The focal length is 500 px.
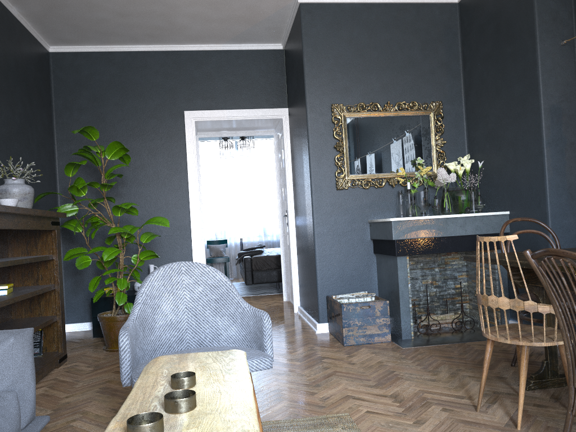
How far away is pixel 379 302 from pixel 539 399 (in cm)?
151

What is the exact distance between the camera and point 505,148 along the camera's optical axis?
403 cm

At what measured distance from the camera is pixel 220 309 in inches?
92.9

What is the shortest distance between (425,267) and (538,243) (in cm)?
107

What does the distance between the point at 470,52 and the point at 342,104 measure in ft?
4.10

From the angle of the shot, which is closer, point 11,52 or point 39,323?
point 39,323

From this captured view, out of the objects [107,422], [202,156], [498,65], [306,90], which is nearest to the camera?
[107,422]

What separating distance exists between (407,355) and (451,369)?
17.2 inches

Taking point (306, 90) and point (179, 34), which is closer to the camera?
point (306, 90)

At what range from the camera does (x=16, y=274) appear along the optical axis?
12.7 feet

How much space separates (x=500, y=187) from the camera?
4.14m

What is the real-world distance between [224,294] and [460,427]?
4.03 feet

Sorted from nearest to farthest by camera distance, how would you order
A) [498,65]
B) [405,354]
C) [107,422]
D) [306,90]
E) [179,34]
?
[107,422] → [405,354] → [498,65] → [306,90] → [179,34]

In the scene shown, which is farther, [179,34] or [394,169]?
[179,34]

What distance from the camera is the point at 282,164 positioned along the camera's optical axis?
6419 mm

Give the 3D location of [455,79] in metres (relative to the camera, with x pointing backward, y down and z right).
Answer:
(-4.64, -1.34, 1.56)

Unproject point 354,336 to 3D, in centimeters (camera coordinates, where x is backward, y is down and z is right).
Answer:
(-387, 87, 52)

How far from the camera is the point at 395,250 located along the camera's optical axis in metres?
3.93

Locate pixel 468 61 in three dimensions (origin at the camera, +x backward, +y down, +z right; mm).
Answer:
(-4539, -1478, 1640)

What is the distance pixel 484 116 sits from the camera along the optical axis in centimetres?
433

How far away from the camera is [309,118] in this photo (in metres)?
4.46

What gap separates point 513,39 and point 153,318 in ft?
11.1

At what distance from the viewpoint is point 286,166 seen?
5561 millimetres
